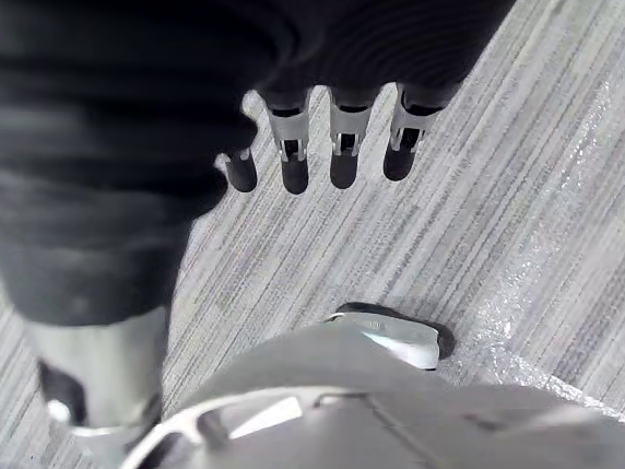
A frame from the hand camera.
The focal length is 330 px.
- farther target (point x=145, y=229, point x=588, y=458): point x=588, y=458
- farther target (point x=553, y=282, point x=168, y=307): point x=553, y=282
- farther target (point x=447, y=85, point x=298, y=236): point x=298, y=236
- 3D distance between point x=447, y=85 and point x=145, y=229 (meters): 0.102
